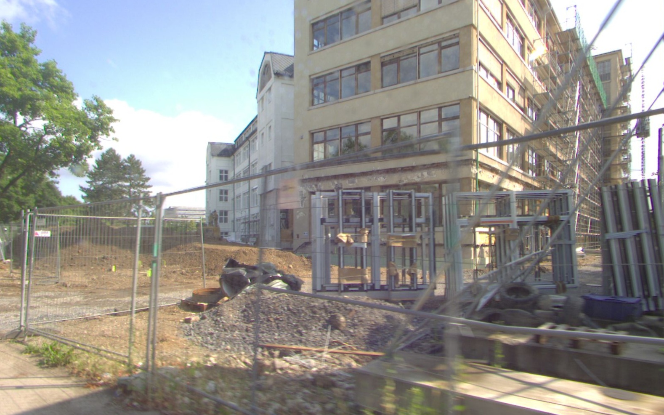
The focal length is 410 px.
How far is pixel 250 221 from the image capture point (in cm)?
6736

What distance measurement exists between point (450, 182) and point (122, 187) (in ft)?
233

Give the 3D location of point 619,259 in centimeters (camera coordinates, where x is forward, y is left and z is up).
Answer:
(767, -536, -95)

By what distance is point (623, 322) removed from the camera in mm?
5713

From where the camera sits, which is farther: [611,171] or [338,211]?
[611,171]

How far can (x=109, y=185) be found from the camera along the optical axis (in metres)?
77.8

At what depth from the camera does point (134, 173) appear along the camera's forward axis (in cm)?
7869

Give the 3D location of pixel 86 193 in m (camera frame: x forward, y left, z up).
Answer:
(78.53, 46.61, 2.52)

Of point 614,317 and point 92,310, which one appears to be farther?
point 92,310

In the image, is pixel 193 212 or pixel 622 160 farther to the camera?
pixel 622 160

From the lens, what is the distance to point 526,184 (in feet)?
107

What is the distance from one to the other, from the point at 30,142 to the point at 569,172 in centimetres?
4387

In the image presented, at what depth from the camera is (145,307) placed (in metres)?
8.57

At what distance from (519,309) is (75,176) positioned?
21515mm

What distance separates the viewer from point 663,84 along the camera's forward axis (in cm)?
275

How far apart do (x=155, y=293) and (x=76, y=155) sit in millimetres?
12681

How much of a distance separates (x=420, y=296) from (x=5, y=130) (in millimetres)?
20577

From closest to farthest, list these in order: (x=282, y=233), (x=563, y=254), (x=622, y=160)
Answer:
1. (x=563, y=254)
2. (x=282, y=233)
3. (x=622, y=160)

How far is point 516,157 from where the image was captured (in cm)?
3218

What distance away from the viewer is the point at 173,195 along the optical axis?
4150 millimetres

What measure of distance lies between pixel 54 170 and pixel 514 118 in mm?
22870

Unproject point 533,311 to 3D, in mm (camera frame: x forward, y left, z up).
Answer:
(5605, -2765, -1375)

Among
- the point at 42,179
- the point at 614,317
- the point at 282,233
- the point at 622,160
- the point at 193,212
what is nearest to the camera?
the point at 193,212
